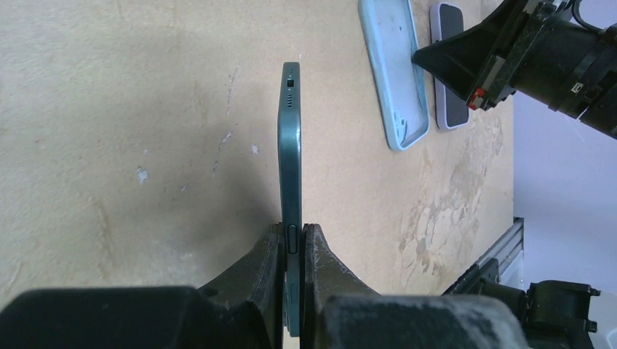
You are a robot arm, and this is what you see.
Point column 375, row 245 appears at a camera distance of 310 millimeters.
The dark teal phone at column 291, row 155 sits 95 millimeters from the camera.
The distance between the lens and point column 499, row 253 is 589 millimeters.
